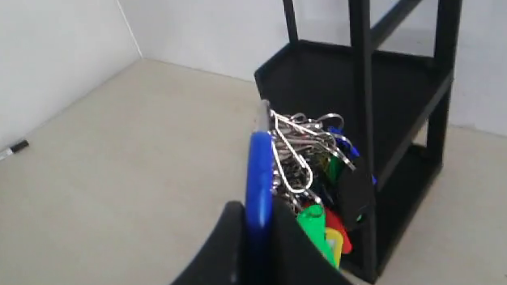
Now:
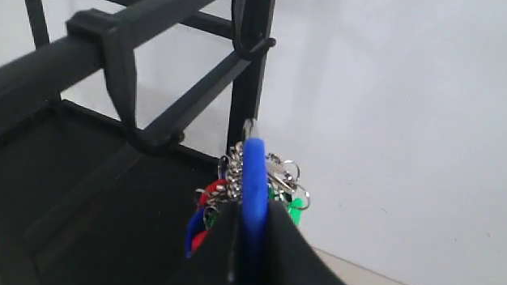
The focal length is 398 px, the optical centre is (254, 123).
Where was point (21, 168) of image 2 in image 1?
[286, 81]
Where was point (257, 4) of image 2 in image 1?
out of view
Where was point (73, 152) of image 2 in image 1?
[315, 69]
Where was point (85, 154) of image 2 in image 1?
[323, 69]
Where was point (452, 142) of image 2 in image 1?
out of view
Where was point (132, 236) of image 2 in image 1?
[371, 109]
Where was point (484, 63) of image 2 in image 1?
out of view
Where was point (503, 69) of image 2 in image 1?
out of view
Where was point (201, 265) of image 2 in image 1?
on the gripper
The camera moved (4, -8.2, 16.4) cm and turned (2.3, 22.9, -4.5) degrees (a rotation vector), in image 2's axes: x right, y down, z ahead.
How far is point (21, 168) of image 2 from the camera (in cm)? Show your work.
Match in image 1: (286, 81)
Lens distortion: small
Corrected for the turn = (286, 81) rotated by (-2.3, -22.9, 4.5) degrees = (125, 92)
Shift in x = 125 - 21 = 104 px
Pixels from centre = 125 - 254 = -129 px
Depth = (focal length * move right - pixels from centre * move ahead) / shift = (398 * 4 - (-129) * 16.4) / 104 = (1592 - (-2115.6)) / 104 = 3707.6 / 104 = 35.6 cm
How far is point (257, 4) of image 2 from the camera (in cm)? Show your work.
Match in image 1: out of view, so can't triangulate
Estimated depth ≈ 25.3 cm
